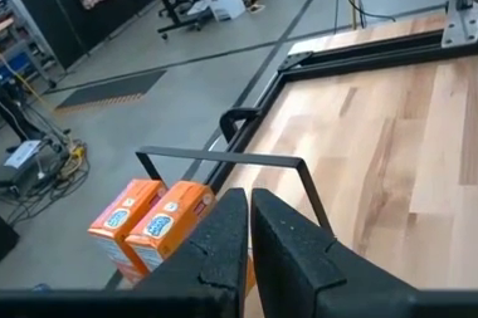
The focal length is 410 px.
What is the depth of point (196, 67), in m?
3.640
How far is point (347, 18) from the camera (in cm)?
311.4
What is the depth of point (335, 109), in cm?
66.2
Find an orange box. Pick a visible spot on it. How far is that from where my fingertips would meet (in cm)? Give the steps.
Where the fingertips would meet: pixel (248, 205), depth ~ 11.0 cm
Orange box: pixel (166, 225), depth ~ 32.9 cm
Ahead = object depth - fingertip depth = 32.9 - 11.0 = 21.9 cm
Right of the fingertips ~ -4.6 cm
Down from the fingertips ~ 5.5 cm
Distance = sqrt(ahead**2 + right**2 + down**2) = sqrt(21.9**2 + (-4.6)**2 + 5.5**2) = 23.0 cm
